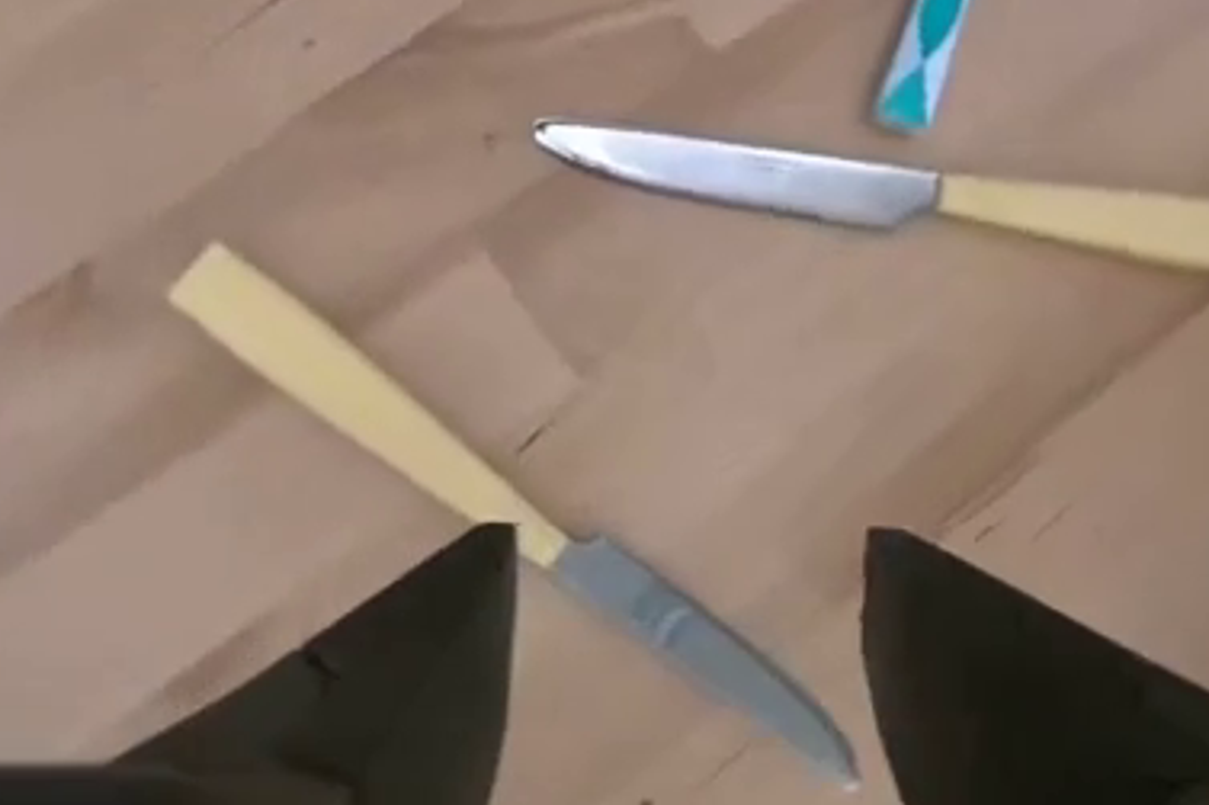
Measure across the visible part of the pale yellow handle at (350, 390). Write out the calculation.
Actual size ~ 10.8 cm
Edges: (189, 269), (558, 546)
Size in pixels = sqrt((558 - 189)**2 + (546 - 269)**2) = 461 px
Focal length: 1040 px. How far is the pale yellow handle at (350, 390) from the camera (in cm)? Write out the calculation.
Depth = focal length * actual size / size in pixels = 1040 * 10.8 / 461 = 24.4 cm
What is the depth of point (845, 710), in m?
0.28
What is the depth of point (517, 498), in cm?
25.5
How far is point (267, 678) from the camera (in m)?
0.07
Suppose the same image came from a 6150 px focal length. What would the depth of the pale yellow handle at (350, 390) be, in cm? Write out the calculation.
Depth = focal length * actual size / size in pixels = 6150 * 10.8 / 461 = 144.1 cm
